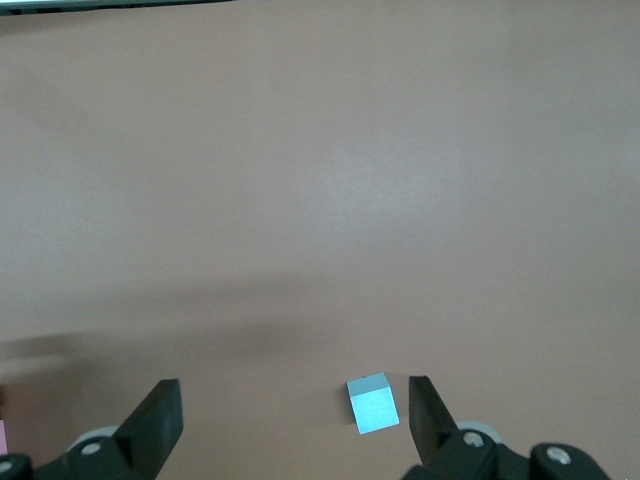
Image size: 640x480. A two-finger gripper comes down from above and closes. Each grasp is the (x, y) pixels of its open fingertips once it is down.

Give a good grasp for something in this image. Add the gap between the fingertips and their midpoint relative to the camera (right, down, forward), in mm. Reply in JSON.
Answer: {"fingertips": [[346, 408], [397, 394]], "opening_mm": 82, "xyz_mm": [77, 249, 602]}

